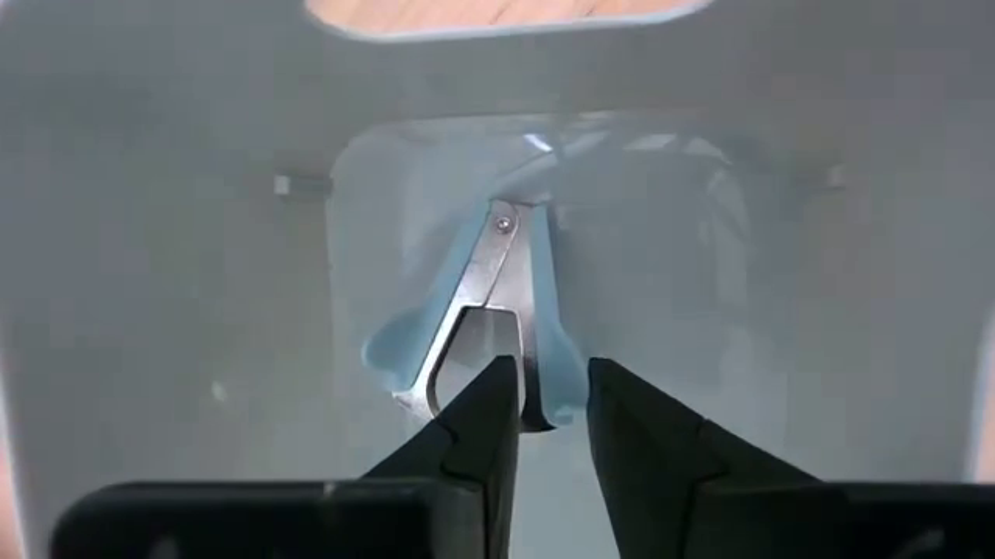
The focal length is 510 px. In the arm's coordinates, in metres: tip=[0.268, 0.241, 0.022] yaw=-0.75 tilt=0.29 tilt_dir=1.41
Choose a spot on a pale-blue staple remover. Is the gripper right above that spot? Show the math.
Pale-blue staple remover: at (490, 311)
Going straight down, the gripper lands at: (548, 369)
Error right in the picture ≈ -0.014 m
Error up in the picture ≈ 0.011 m
Picture right, in the arm's axes = (cos(yaw), sin(yaw)) = (cos(-0.75), sin(-0.75)) = (0.732, -0.682)
Picture up, in the arm's axes = (-sin(yaw), cos(yaw)) = (0.682, 0.732)
Move = error right × picture right + error up × picture up = -0.014 × (0.732, -0.682) + 0.011 × (0.682, 0.732) = (-0.003, 0.018) m
New position = tip + move = (0.268, 0.241) + (-0.003, 0.018) = (0.265, 0.259) m
Distance to move = √((-0.003)² + 0.018²) = 0.018 m
Lined up (within 0.02 m)? 0.018 < 0.02, so yes
